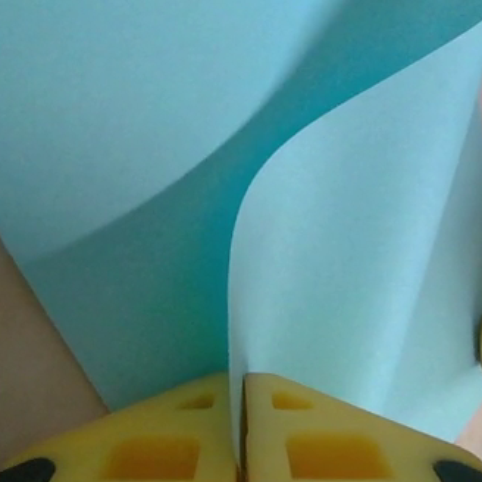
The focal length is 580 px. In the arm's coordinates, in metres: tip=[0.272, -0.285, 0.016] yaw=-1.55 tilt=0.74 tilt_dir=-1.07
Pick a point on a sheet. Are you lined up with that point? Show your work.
Sheet: at (366, 259)
Where the gripper would land if lowered straight down: (234, 395)
Offset right in the picture ~ 0.028 m
Offset up in the picture ~ 0.019 m
Picture right, in the arm's axes = (cos(yaw), sin(yaw)) = (cos(-1.55), sin(-1.55)) = (0.021, -1.000)
Picture up, in the arm's axes = (-sin(yaw), cos(yaw)) = (1.000, 0.021)
Move = offset right * picture right + offset up * picture up = 0.028 * (0.021, -1.000) + 0.019 * (1.000, 0.021) = (0.020, -0.028) m
Target = tip + move = (0.272, -0.285) + (0.020, -0.028) = (0.292, -0.313) m
Length of the move = sqrt(0.020**2 + (-0.028)**2) = 0.034 m
Lined up (within 0.02 m)? 0.034 >= 0.02, so no
